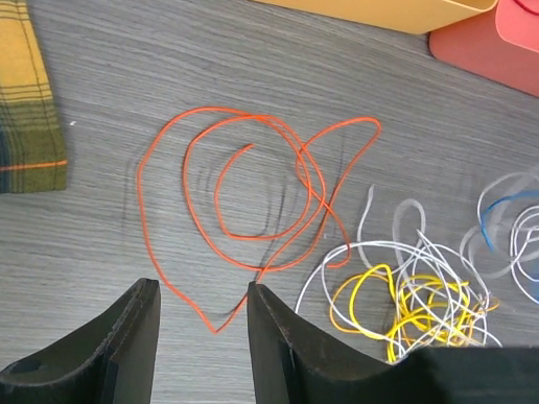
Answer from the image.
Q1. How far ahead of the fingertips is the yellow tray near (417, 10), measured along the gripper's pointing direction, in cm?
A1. The yellow tray near (417, 10): 20.9 centimetres.

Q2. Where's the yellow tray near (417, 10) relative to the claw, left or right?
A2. From what I can see, right.

